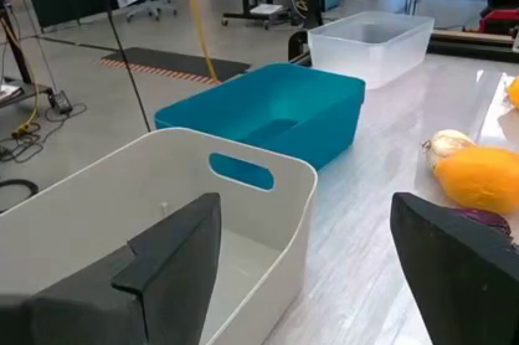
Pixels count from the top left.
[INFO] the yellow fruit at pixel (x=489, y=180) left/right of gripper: right
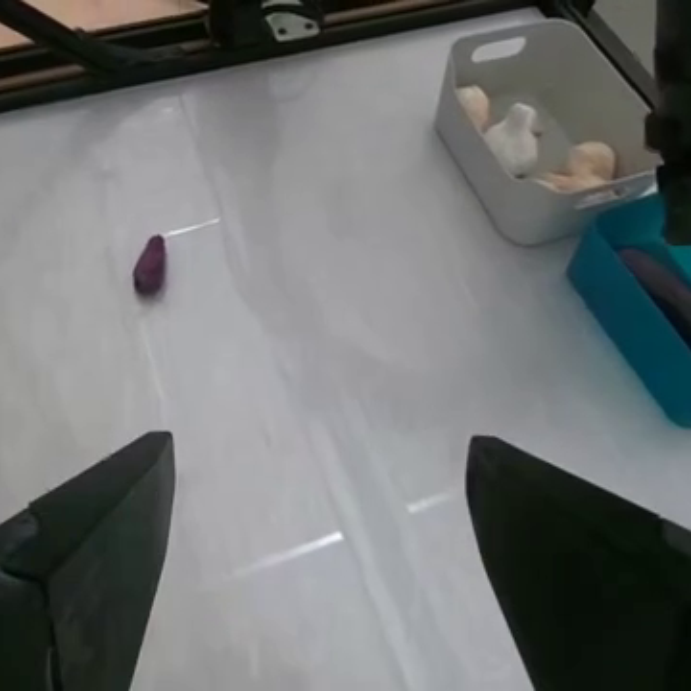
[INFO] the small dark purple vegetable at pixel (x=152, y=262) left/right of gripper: left
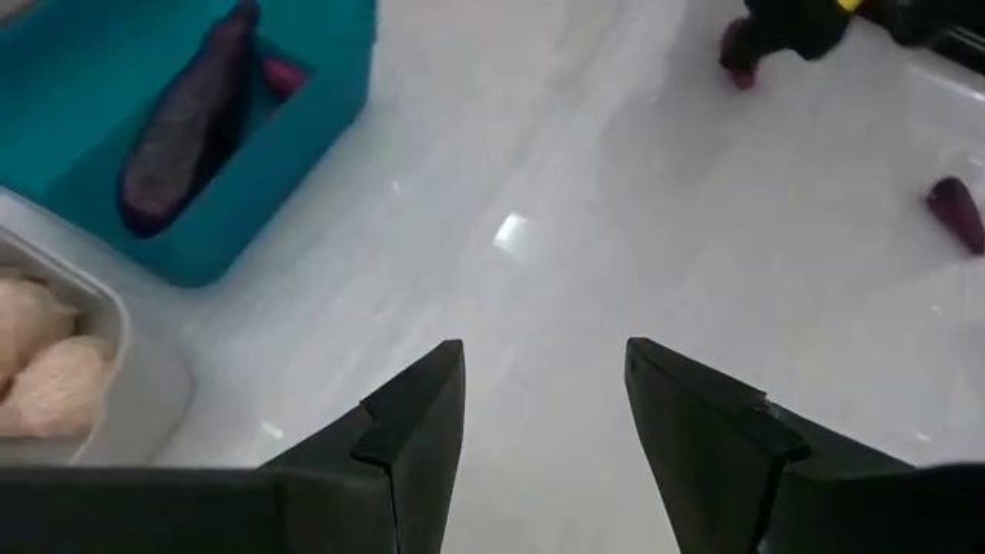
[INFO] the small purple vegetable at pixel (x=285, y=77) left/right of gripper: left
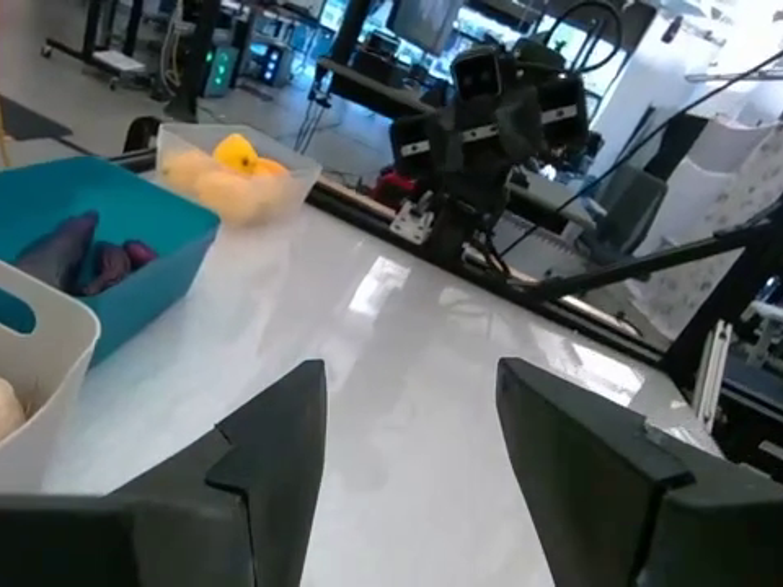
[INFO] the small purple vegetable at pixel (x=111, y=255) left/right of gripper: left
